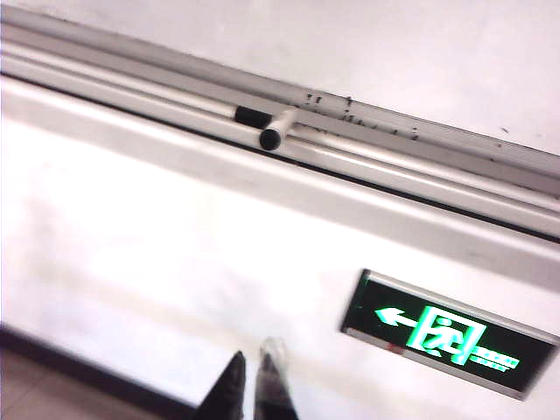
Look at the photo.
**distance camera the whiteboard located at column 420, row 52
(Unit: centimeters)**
Roughly 33.5 centimetres.

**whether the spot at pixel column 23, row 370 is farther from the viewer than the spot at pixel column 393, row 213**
Yes.

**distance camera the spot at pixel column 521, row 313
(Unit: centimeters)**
Roughly 72.7 centimetres.

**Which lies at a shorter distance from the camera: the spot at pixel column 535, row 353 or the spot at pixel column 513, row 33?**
The spot at pixel column 513, row 33.

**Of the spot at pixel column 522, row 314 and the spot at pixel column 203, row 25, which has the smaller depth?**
The spot at pixel column 203, row 25.

